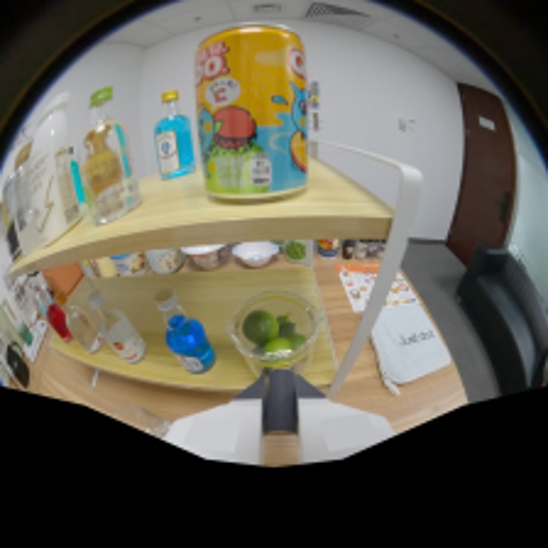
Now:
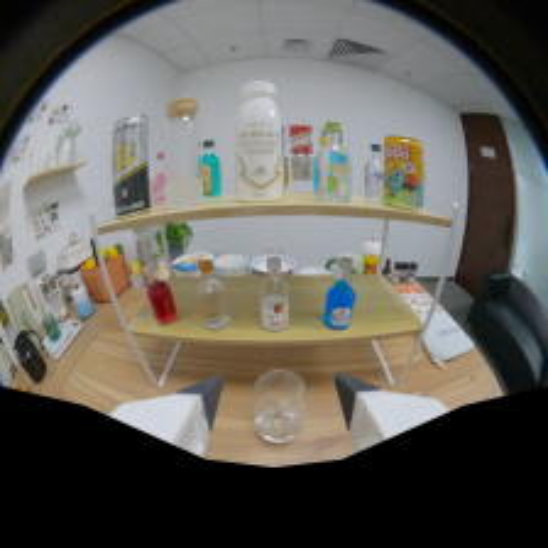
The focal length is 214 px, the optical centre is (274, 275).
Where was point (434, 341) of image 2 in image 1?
[390, 352]
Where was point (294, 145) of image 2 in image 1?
hidden
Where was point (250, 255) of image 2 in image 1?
hidden
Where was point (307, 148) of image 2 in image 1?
hidden
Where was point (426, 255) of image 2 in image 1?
[415, 216]
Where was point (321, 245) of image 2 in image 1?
hidden
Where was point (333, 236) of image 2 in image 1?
hidden
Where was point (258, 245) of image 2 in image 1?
hidden
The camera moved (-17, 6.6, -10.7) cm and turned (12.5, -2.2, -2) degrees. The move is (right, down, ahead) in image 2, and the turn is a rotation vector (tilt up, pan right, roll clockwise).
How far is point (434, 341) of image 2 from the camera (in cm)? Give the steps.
Same point in image 1: (390, 352)
Lens distortion: too large to triangulate
Depth ≈ 40.6 cm
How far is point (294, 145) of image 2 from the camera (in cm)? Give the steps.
Same point in image 1: hidden, so can't triangulate
Depth ≈ 169.7 cm
